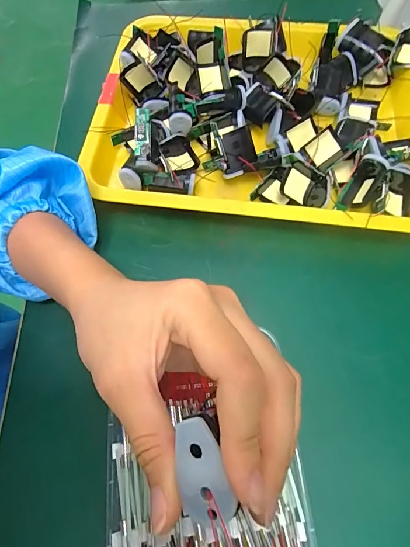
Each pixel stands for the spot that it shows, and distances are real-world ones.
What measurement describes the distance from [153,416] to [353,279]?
236mm

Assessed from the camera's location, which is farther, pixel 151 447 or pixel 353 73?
pixel 353 73

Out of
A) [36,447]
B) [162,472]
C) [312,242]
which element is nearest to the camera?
[162,472]

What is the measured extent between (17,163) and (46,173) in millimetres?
32

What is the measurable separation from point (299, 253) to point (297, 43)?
0.840 ft

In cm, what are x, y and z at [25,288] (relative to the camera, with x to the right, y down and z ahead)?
(-14.6, 1.1, 28.2)

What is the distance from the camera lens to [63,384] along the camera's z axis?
0.29m

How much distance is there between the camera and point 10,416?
280mm

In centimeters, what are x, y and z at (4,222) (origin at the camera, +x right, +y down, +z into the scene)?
(-14.9, -3.8, 25.4)

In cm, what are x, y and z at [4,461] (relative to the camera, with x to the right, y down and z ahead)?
(-15.2, 14.1, 26.7)

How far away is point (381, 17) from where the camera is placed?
1.377 ft

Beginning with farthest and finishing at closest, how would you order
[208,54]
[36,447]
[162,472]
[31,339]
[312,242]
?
1. [208,54]
2. [312,242]
3. [31,339]
4. [36,447]
5. [162,472]

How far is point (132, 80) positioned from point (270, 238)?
221mm

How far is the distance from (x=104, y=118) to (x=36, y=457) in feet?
1.01

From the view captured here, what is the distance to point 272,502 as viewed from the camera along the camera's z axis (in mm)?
135

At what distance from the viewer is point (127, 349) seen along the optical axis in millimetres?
155

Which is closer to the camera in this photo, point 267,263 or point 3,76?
point 267,263

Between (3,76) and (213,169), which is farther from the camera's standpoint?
(3,76)

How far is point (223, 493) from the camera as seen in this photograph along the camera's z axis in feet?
0.43

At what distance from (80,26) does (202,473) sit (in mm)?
527

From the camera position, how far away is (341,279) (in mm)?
320

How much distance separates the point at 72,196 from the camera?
28.7 cm

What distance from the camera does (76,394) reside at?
29.2 cm
